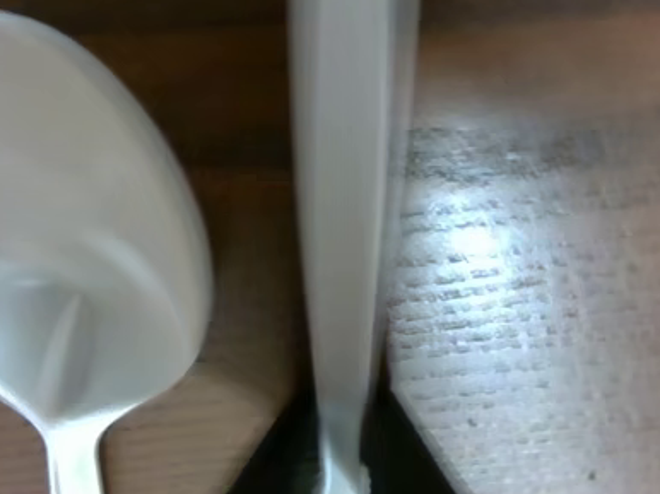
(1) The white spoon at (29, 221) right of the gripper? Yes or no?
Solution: no
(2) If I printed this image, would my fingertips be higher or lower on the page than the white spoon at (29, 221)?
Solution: lower
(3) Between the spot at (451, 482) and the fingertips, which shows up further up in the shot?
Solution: the fingertips
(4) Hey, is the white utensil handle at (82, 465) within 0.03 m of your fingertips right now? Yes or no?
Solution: no
